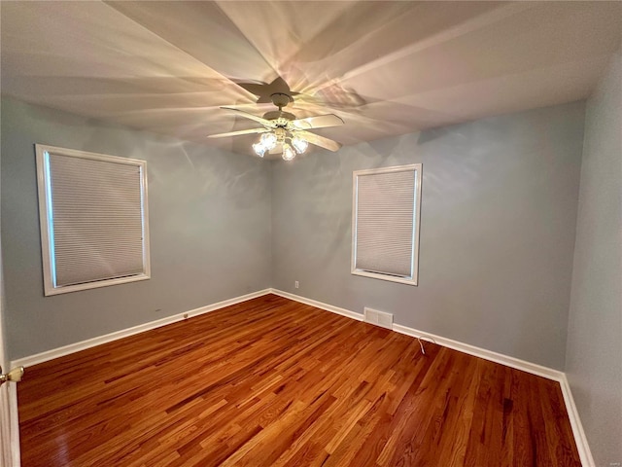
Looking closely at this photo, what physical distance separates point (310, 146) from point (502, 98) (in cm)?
217

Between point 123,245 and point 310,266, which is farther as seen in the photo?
point 310,266

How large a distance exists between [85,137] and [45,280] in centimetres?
147

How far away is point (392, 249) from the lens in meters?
3.06

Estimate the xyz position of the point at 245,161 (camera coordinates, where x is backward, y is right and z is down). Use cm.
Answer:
(-392, -107, -116)

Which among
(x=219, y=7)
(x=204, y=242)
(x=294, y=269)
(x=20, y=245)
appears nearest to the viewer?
(x=219, y=7)

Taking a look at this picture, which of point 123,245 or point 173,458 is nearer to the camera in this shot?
point 173,458

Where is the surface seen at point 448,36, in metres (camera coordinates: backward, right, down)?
(-1.32, 0.75, -1.08)

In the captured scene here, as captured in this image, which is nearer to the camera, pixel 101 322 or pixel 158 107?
pixel 158 107

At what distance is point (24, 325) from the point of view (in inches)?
88.1

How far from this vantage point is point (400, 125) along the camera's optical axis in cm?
263

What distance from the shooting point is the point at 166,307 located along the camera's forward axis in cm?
315

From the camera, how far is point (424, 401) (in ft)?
6.22

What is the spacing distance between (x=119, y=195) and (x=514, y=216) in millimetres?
4124

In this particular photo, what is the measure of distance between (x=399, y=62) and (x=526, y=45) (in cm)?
68

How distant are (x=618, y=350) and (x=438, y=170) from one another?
1980 mm

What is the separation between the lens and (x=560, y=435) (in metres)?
1.60

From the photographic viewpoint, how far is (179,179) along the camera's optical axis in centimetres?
320

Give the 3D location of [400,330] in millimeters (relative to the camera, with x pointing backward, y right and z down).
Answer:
(-2990, 1115, 1199)

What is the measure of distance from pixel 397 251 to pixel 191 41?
2.75m

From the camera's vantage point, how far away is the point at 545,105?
2094 millimetres

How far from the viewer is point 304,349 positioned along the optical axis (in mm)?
2619

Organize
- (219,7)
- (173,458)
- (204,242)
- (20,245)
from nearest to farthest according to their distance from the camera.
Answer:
(219,7)
(173,458)
(20,245)
(204,242)
